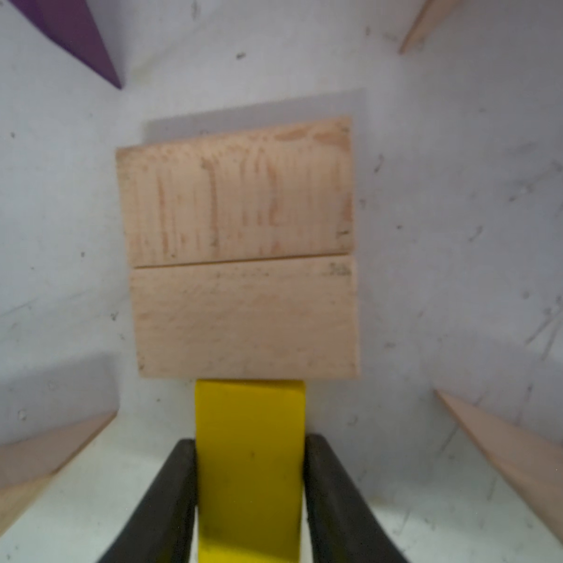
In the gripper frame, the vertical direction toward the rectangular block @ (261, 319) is up.
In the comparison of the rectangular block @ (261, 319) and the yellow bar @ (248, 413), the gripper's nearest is the yellow bar.
